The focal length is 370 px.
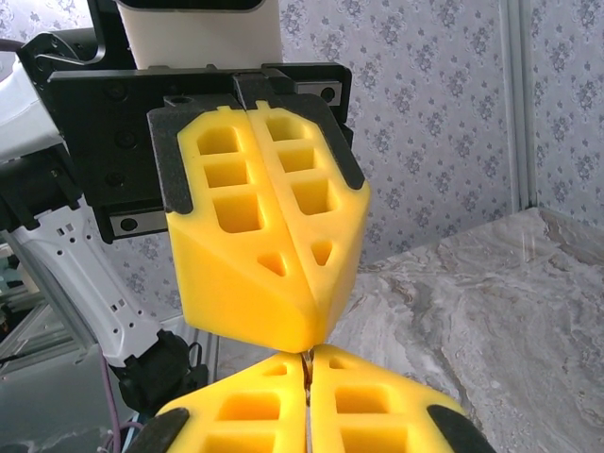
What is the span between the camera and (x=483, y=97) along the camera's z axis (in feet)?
2.482

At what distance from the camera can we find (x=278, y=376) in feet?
0.252

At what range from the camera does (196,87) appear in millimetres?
116

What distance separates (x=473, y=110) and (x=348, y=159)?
0.780m

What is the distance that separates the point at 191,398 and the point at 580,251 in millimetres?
736

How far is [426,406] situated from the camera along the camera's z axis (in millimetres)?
63

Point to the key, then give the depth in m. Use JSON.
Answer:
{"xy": [307, 366], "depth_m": 0.081}

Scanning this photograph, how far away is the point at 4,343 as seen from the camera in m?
0.896

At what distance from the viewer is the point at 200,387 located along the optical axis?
20.91 inches

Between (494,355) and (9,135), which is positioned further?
(494,355)

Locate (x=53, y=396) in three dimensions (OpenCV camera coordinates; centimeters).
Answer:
(-45.8, 31.1, 66.8)

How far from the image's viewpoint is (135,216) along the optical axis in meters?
0.142

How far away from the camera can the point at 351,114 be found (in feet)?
2.389

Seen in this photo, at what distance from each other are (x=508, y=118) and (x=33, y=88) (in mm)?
825

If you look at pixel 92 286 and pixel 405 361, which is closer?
pixel 92 286

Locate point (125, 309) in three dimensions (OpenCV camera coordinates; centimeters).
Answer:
(-21.3, 9.9, 44.1)

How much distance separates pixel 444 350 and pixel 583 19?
1.875ft

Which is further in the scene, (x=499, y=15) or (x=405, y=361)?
(x=499, y=15)
